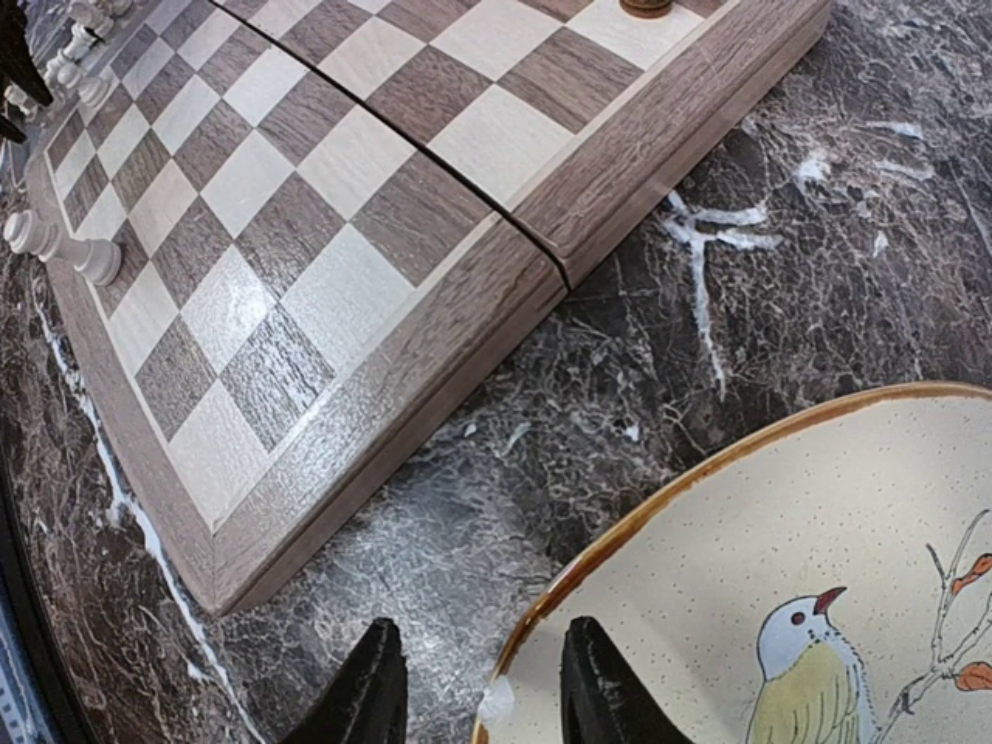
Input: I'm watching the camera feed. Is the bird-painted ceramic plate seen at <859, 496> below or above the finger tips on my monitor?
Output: above
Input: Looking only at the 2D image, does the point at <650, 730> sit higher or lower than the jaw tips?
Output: lower
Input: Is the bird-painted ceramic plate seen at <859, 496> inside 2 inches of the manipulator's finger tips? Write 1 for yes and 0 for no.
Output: 0
